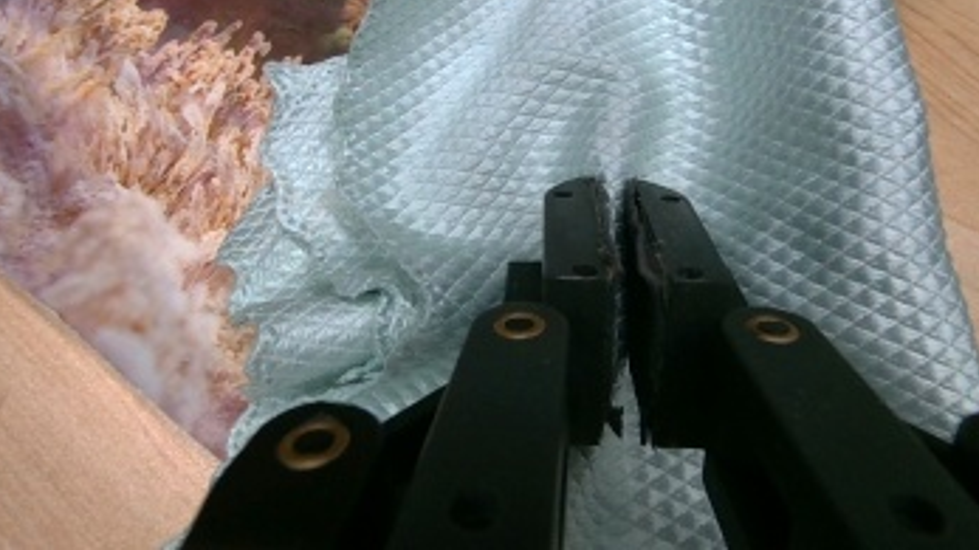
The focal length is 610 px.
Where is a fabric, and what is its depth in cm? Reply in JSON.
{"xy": [641, 86], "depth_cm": 10.4}
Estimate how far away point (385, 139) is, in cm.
10.0
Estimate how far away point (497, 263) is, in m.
0.10
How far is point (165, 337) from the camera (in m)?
0.11
